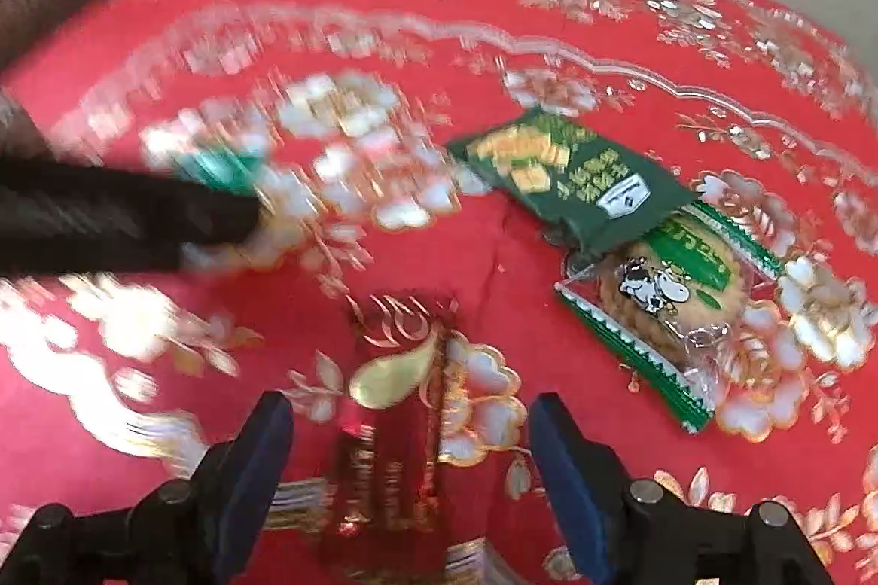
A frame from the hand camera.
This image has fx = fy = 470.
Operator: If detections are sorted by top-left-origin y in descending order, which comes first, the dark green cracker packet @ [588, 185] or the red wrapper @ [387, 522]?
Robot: The red wrapper.
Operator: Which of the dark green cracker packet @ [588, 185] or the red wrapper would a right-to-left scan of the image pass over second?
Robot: The red wrapper.
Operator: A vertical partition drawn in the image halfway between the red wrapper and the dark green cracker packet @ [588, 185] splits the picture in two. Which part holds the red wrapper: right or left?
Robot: Left.
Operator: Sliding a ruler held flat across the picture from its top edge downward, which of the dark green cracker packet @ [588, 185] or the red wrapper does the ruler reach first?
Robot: The dark green cracker packet.
